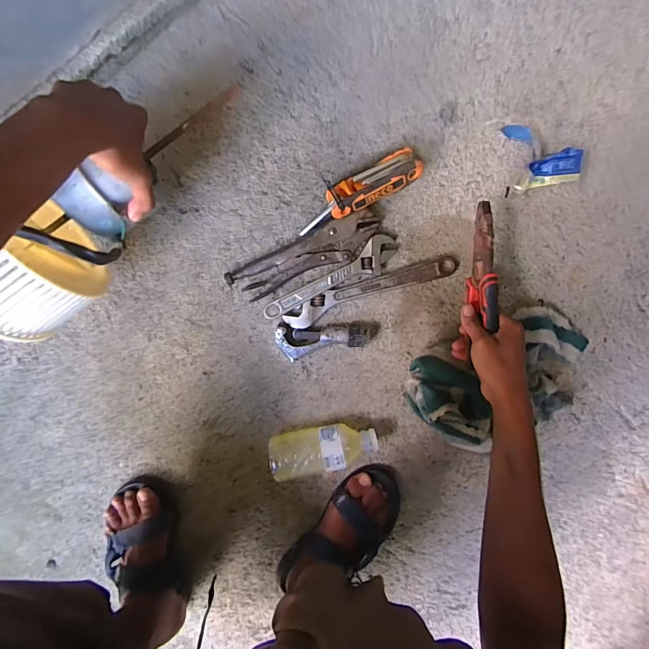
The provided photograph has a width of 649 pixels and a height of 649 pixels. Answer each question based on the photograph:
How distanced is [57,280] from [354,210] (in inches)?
13.60

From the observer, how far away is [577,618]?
0.644 m

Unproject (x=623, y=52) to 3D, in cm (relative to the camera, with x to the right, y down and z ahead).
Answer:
(39.1, -35.5, 50.7)

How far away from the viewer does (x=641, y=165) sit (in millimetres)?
530

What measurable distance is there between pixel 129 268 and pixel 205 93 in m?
0.254

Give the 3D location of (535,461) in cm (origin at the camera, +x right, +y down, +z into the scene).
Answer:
(22.4, 14.5, 41.3)

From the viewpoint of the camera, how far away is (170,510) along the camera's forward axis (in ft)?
1.939

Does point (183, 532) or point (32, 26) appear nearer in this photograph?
point (32, 26)

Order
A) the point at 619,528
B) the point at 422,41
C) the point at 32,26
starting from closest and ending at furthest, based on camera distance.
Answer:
1. the point at 32,26
2. the point at 422,41
3. the point at 619,528

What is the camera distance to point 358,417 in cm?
58.3

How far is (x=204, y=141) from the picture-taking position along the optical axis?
20.36 inches

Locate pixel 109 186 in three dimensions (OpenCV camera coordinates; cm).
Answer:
(-21.1, -13.5, 38.1)

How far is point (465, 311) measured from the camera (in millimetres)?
483

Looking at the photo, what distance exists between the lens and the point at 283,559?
59.3 centimetres

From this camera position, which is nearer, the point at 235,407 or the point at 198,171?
the point at 198,171

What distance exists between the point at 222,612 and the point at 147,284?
1.597 feet

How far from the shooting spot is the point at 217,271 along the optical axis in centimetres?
54.3

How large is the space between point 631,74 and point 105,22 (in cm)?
65.3

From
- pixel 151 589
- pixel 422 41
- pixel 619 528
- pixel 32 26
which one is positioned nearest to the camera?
pixel 32 26

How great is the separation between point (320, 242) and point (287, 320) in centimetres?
11.7

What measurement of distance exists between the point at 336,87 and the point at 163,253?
32.0 centimetres

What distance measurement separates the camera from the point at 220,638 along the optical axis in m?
0.551

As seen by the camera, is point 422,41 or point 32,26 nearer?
point 32,26
